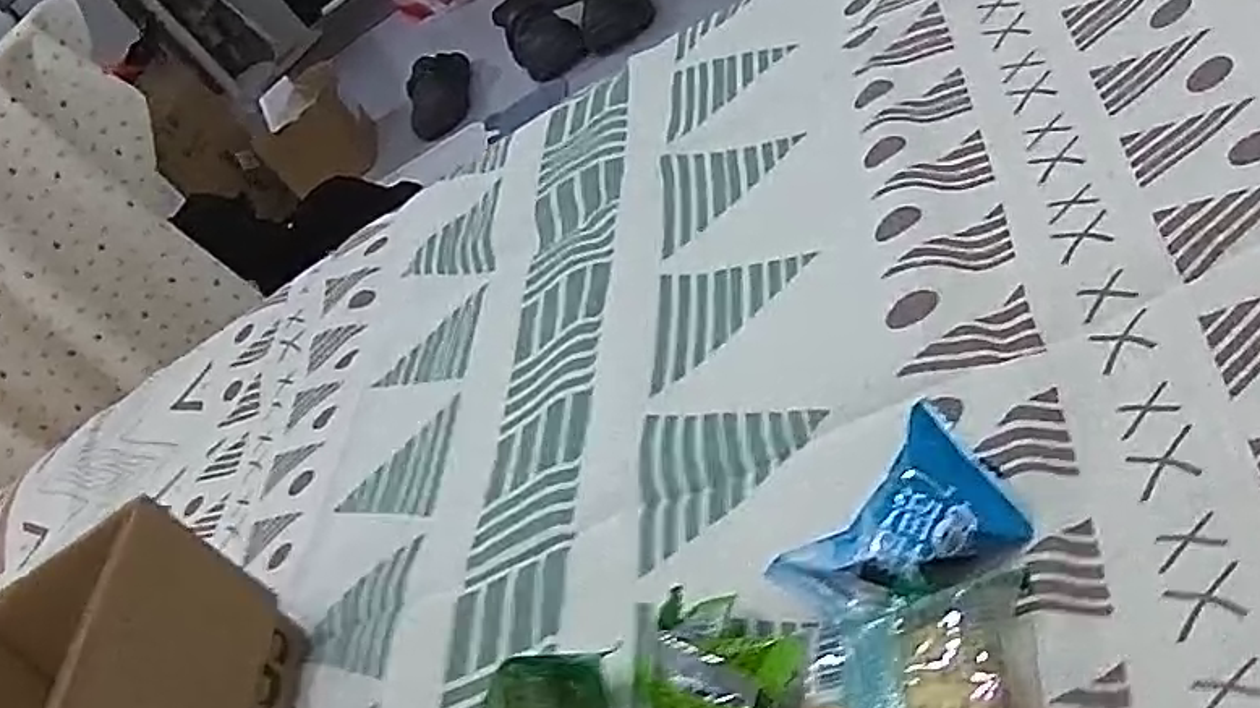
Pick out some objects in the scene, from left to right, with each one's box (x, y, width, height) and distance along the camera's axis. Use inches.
- brown cardboard box: [254, 66, 125, 132], 80.5 in
- black shoe: [408, 52, 65, 91], 79.7 in
- black shoe: [504, 6, 82, 77], 73.5 in
- blue snack packet: [768, 402, 265, 201], 11.8 in

